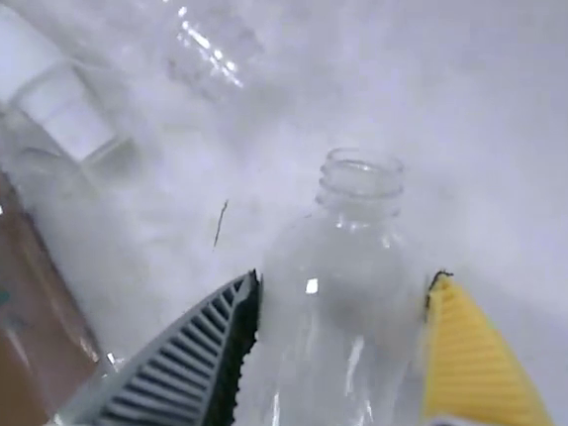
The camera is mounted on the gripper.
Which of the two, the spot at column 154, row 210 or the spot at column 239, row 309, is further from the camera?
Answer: The spot at column 154, row 210.
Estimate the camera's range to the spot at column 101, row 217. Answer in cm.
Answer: 17.3 centimeters.
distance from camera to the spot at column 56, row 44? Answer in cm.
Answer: 15.2 centimeters.
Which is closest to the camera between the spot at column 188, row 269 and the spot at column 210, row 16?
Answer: The spot at column 210, row 16.
